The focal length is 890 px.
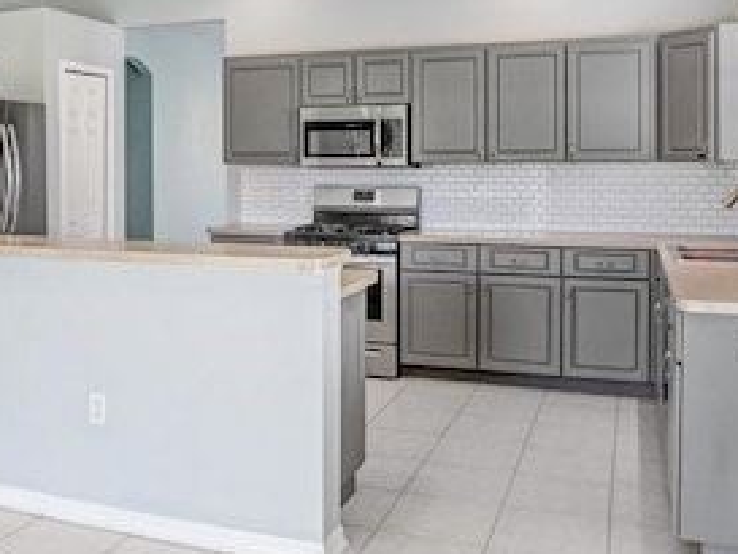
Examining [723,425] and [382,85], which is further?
[382,85]

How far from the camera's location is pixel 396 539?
333cm

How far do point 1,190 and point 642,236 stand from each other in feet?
13.0

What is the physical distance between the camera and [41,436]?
11.2 feet

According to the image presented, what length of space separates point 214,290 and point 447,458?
163 cm

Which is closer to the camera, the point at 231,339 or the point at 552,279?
the point at 231,339

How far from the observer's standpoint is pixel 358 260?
5.65m

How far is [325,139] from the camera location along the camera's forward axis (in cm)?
592

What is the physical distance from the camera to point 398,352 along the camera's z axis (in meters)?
5.68

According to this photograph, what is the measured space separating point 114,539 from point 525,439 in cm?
211

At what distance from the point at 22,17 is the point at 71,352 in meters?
3.55

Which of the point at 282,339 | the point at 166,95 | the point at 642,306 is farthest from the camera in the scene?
the point at 166,95

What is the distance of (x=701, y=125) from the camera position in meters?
5.03

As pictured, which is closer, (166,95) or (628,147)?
(628,147)

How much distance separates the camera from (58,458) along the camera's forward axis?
3386 millimetres

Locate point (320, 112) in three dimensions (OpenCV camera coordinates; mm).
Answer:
(-336, -1122, 5920)

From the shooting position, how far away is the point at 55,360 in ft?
11.0

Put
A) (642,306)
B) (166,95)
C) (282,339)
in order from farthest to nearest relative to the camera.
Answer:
(166,95)
(642,306)
(282,339)

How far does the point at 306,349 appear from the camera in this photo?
3.01 meters

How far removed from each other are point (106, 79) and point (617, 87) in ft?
12.3

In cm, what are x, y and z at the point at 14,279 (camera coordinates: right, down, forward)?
(-138, 1, 336)

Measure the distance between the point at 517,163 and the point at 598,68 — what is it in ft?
2.59

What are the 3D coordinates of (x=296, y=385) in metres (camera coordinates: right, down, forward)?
(-0.25, 0.35, 3.04)
